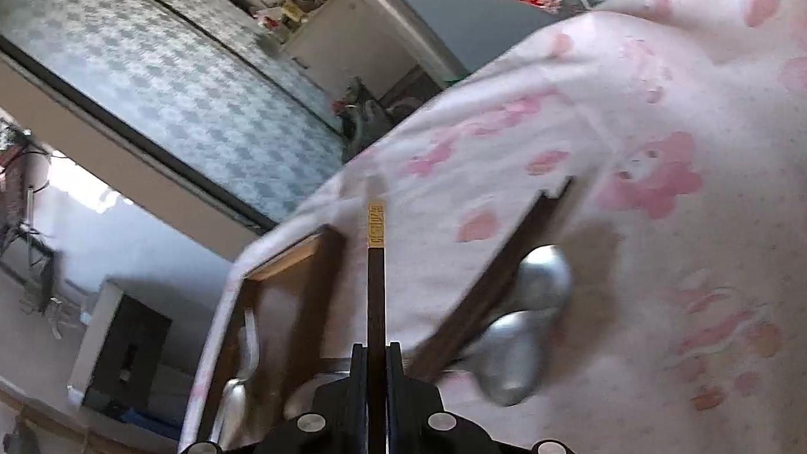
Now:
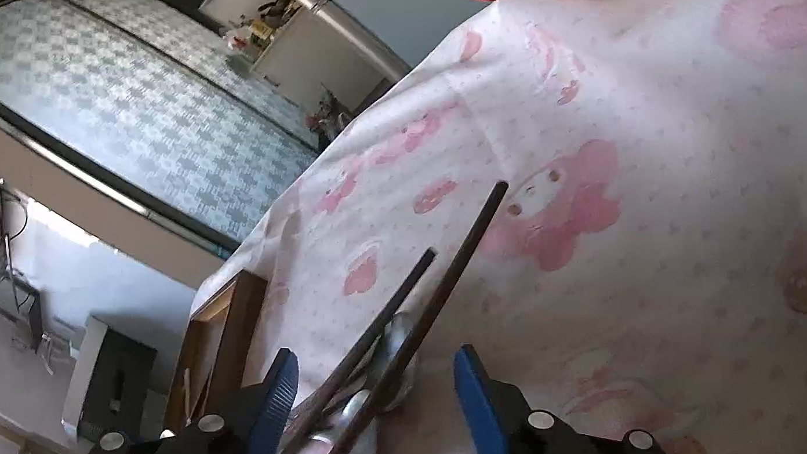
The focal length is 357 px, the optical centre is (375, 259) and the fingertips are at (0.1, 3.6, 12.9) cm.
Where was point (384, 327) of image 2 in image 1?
[518, 264]
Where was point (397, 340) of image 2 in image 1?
[560, 267]
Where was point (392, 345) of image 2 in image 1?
[553, 272]
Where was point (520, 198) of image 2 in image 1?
[627, 167]
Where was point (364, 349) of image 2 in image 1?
[491, 286]
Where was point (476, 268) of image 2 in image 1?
[598, 216]
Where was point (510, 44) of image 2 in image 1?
[603, 50]
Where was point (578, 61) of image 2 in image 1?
[667, 73]
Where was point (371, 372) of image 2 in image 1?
[512, 300]
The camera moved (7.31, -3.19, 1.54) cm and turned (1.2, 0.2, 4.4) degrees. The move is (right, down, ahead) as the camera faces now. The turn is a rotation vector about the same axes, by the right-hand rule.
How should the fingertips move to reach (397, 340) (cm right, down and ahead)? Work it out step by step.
In image 1: (560, 267)
Lens distortion: too large to triangulate
Estimated depth ≈ 14.7 cm
Right of the camera = (x - centre x) × depth / focal length = (397 - 375) × 14.7 / 357 = 0.9 cm
Down from the camera = (y - centre y) × depth / focal length = (340 - 259) × 14.7 / 357 = 3.3 cm
Offset = (right, down, depth) - fingertips = (0.9, 3.3, 14.7) - (0.1, 3.6, 12.9) = (0.8, -0.3, 1.8) cm
Between the fingers? no
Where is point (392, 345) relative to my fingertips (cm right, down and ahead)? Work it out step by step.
In image 1: (553, 272)
Lens distortion: too large to triangulate
Estimated depth ≈ 14.9 cm
Right of the camera = (x - centre x) × depth / focal length = (392 - 375) × 14.9 / 357 = 0.7 cm
Down from the camera = (y - centre y) × depth / focal length = (345 - 259) × 14.9 / 357 = 3.6 cm
Offset = (right, down, depth) - fingertips = (0.7, 3.6, 14.9) - (0.1, 3.6, 12.9) = (0.6, 0.0, 2.0) cm
Between the fingers? no
